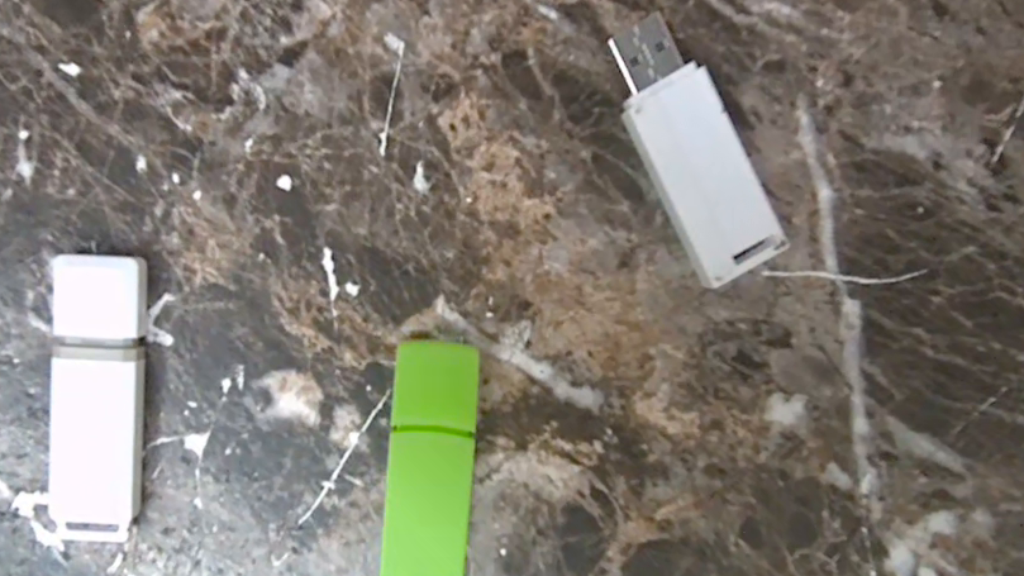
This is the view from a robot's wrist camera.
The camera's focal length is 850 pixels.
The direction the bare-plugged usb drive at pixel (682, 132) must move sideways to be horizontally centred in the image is left.
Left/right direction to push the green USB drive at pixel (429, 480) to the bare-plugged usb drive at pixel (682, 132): right.
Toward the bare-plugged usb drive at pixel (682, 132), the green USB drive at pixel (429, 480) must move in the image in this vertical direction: up.
